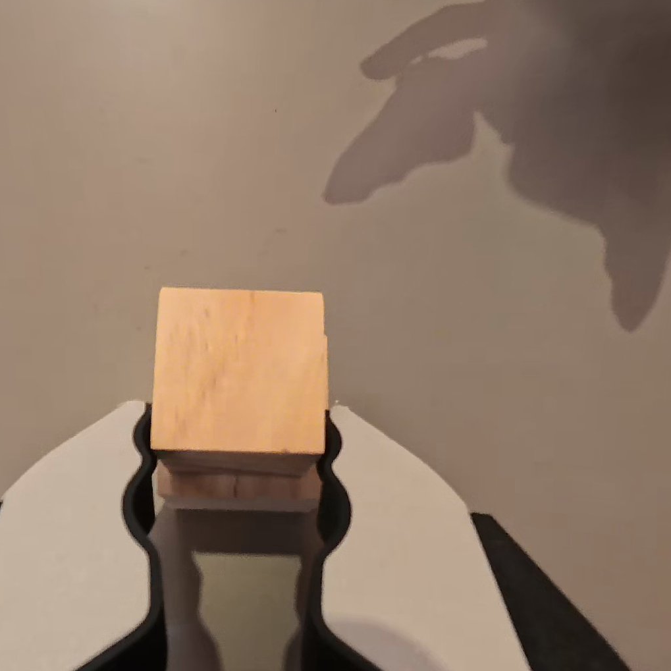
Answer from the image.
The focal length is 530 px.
1. What's the distance from my viewpoint to pixel [531, 546] in centimetres?
20.5 cm.
2. Need the farther of pixel [508, 560] and the smaller wooden cube seen at [239, 365] from the camera.
The smaller wooden cube seen at [239, 365].
3. What depth does the camera see the larger wooden cube seen at [235, 492] at in centimetres?
14.6 cm.
4. Tell me the distance from the viewpoint to pixel [445, 402]. Measure in centimetres.
22.3 cm.
5. What's the z-distance of pixel [513, 152] from the camera in centimetres?
27.8 cm.
6. Pixel [267, 127] or pixel [47, 213]: which one is nearer the camera?
Pixel [47, 213].
7. Checking: how far is pixel [105, 411] from my camera right now in centimetres?
19.5 cm.
